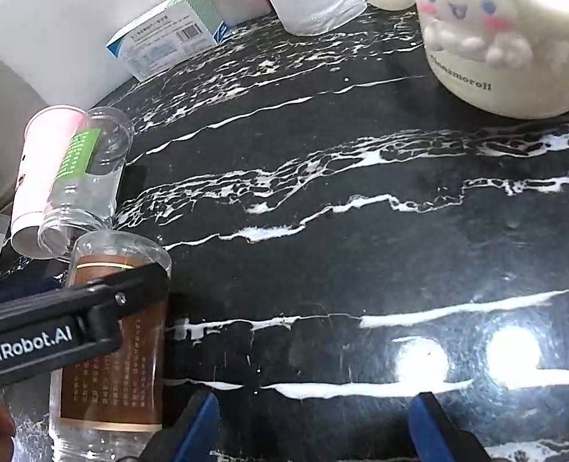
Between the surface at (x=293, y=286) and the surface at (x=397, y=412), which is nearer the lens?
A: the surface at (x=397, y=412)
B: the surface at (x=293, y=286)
A
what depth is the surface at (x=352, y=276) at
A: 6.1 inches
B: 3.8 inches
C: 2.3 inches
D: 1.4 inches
A
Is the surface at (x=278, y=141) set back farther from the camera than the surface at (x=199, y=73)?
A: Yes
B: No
B
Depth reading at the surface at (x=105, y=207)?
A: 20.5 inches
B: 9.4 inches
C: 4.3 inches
B
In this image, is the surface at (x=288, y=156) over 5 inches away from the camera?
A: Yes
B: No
A
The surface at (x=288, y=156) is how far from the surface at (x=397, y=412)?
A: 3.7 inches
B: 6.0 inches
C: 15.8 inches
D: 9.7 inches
B
